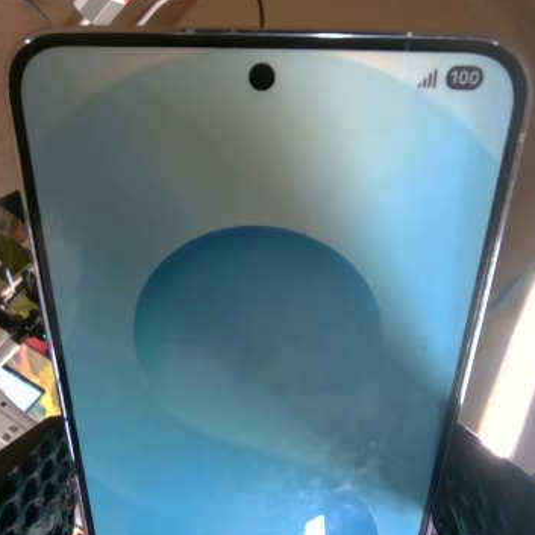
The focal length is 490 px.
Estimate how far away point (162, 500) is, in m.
0.096
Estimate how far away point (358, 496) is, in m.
0.095
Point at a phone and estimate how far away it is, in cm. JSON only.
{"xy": [265, 170], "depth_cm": 7.2}
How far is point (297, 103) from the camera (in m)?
0.068
